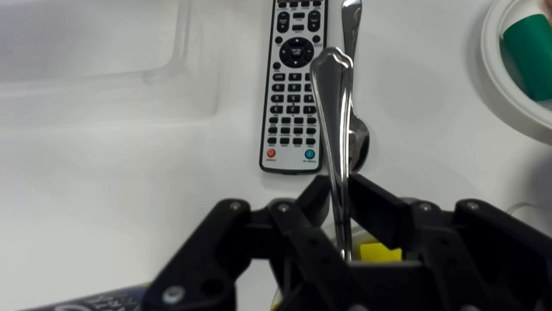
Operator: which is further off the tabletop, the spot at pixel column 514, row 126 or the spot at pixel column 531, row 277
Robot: It's the spot at pixel column 531, row 277.
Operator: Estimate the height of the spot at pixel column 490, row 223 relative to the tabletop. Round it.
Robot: Its height is 14 cm.
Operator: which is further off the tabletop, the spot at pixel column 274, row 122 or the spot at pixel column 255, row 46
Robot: It's the spot at pixel column 274, row 122.
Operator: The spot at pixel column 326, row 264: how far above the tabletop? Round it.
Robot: It's 17 cm up.
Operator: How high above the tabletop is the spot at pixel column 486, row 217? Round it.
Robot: It's 14 cm up.
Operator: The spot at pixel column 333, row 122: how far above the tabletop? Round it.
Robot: It's 11 cm up.
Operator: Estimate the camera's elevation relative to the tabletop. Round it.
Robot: It's 26 cm up.
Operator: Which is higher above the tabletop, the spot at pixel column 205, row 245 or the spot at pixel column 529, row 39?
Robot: The spot at pixel column 205, row 245 is higher.
